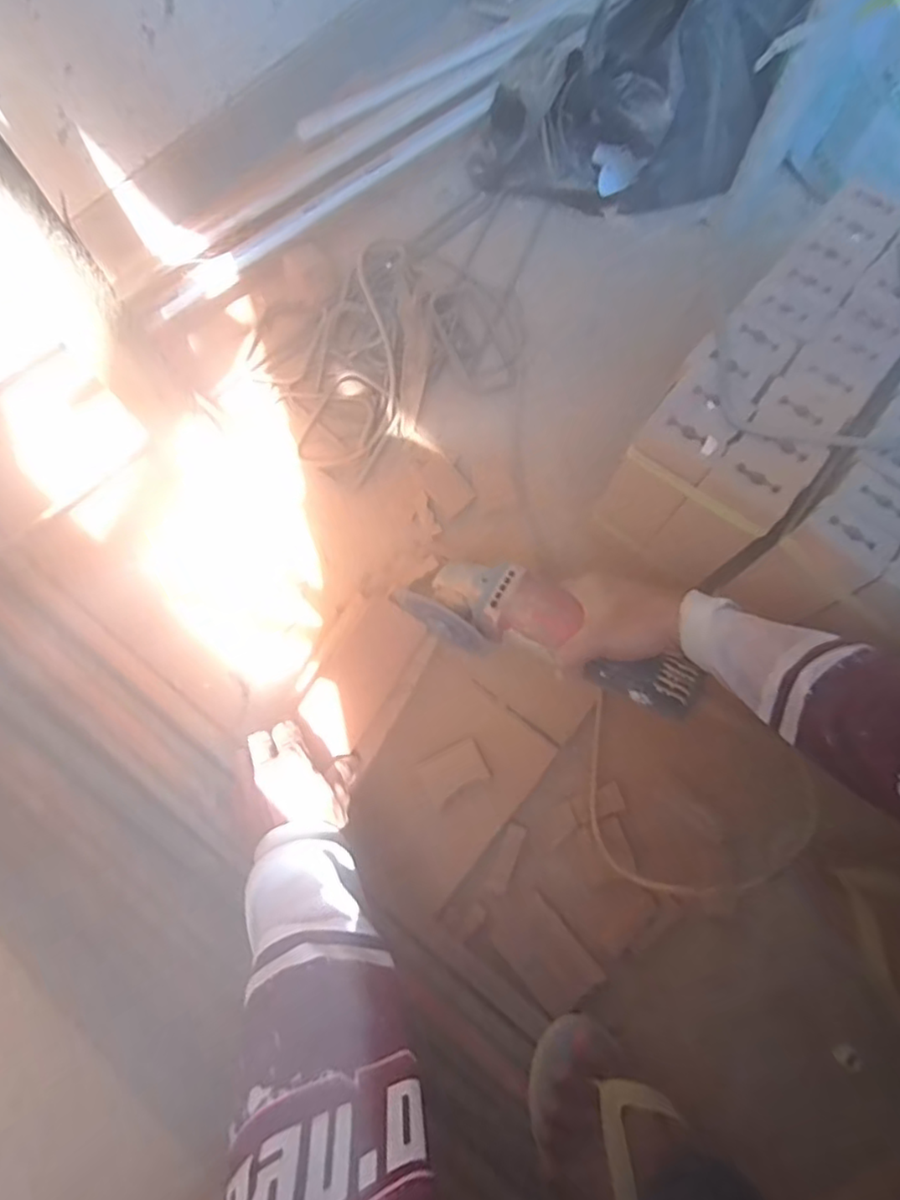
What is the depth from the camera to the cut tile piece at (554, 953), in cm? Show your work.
Opposite edges: (499, 898), (582, 999)
Physical size across the line of sight ≈ 12.1 cm
Apparent size = √((582 − 499)² + (999 − 898)²) = 131 px
Focal length ≈ 640 px
Distance from the camera = focal length × physical size ÷ apparent size = 640 × 12.1 ÷ 131 = 59.1 cm
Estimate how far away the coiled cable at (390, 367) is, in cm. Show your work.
Opposite edges: (297, 445), (516, 309)
Physical size across the line of sight ≈ 30.1 cm
Apparent size = √((516 − 297)² + (445 − 309)²) = 258 px
Distance from the camera = focal length × physical size ÷ apparent size = 640 × 30.1 ÷ 258 = 74.7 cm
